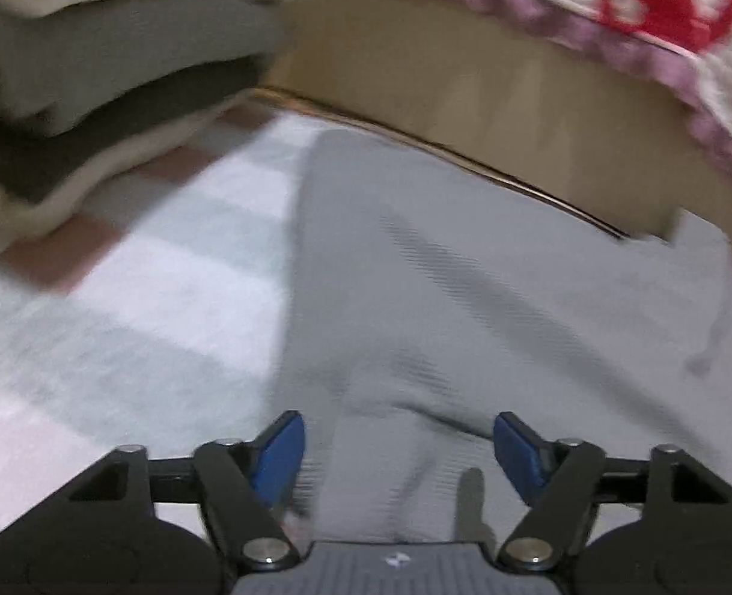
Question: At what distance from the camera does the point at <704, 246> appear?
Answer: 0.467 m

Question: How far back from the lens is the point at <61, 87>?
Answer: 0.167 m

Question: Estimate, in the real 3D scene, the distance from the point at <28, 467> to the point at <704, 246>.
Answer: 0.682 m

Question: Check if the point at <673, 357> is closer to camera than the point at <276, 73>. (Y/N)
Answer: Y

Question: From the camera's point of view, how much farther is the point at <449, 345> than the point at <28, 467>?
Answer: 0.118 m

